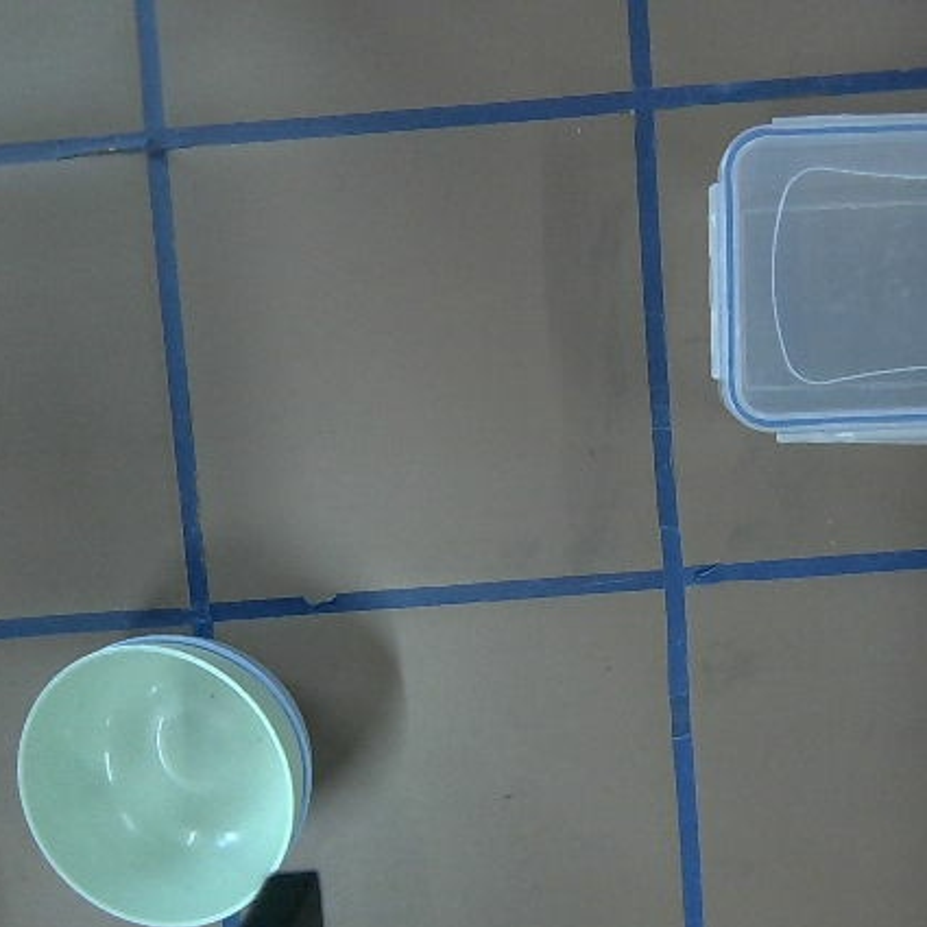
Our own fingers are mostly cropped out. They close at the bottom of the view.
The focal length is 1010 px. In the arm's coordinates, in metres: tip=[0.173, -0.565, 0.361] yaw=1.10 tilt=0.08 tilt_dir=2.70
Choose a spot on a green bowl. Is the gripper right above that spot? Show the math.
Green bowl: at (164, 773)
Spot straight below the gripper: (581, 620)
Offset right in the image ≈ -0.216 m
Offset up in the image ≈ -0.073 m
Image right, in the arm's axes = (cos(yaw), sin(yaw)) = (cos(1.10), sin(1.10)) = (0.454, 0.891)
Image up, in the arm's axes = (-sin(yaw), cos(yaw)) = (-0.891, 0.454)
Move = offset right · image right + offset up · image up = -0.216 · (0.454, 0.891) + (-0.073) · (-0.891, 0.454) = (-0.033, -0.226) m
New position = tip + move = (0.173, -0.565) + (-0.033, -0.226) = (0.140, -0.791) m
Length of the move = √((-0.033)² + (-0.226)²) = 0.228 m
Lined up (within 0.02 m)? 0.228 ≥ 0.02, so no
